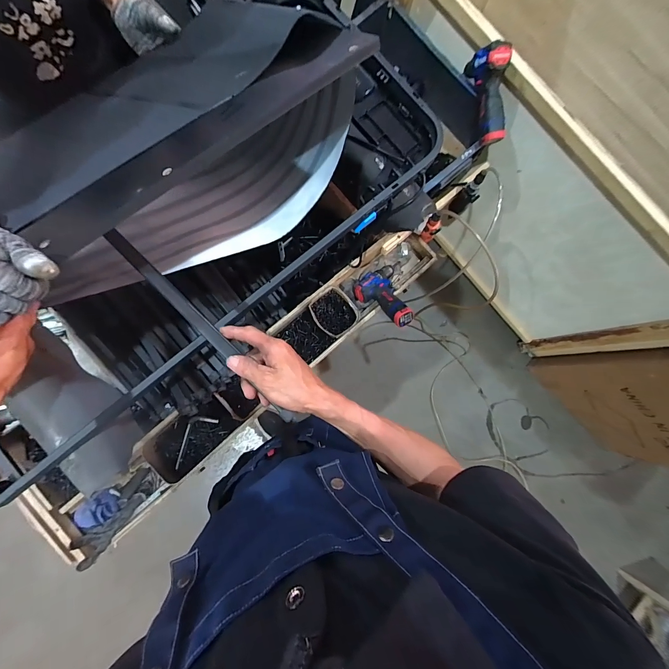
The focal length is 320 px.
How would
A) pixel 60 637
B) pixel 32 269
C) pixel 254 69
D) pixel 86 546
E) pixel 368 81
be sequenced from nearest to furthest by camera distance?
pixel 32 269, pixel 254 69, pixel 368 81, pixel 86 546, pixel 60 637

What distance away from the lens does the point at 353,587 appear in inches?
8.95

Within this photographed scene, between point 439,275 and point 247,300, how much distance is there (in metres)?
1.322

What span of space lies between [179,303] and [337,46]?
0.379 m

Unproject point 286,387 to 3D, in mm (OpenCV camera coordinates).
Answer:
(-58, 64, 389)

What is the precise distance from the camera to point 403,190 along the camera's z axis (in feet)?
2.193

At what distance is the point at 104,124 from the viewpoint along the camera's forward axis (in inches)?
19.00

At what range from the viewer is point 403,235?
91.2 centimetres

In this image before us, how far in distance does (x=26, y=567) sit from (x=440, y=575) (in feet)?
6.555

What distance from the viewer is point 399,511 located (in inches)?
11.92

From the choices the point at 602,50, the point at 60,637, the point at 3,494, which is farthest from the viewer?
the point at 60,637

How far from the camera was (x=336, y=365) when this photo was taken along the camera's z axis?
155.2 centimetres

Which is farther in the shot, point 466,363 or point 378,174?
point 466,363

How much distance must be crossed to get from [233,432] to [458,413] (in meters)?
1.217

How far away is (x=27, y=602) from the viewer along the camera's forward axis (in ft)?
4.465

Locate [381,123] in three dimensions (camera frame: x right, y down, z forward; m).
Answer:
(0.096, -0.437, 0.669)

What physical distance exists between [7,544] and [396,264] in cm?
198.3

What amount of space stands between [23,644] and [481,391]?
224.3 cm

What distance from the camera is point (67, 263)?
53.8cm

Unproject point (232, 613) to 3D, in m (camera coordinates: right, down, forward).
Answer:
(-0.077, 0.211, 0.245)

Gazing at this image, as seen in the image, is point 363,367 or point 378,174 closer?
point 378,174

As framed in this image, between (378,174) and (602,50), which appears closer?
(378,174)

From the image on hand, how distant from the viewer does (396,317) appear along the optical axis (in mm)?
830
